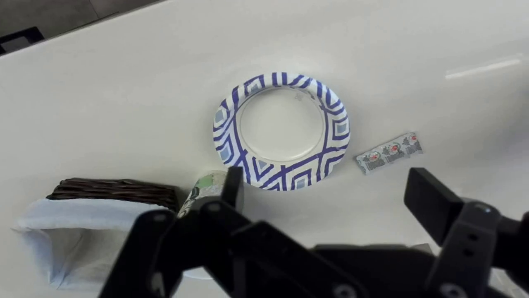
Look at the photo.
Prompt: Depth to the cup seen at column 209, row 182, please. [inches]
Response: 14.9 in

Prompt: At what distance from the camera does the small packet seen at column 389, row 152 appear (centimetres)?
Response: 37.0 cm

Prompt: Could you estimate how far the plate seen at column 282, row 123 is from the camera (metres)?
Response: 0.357 m

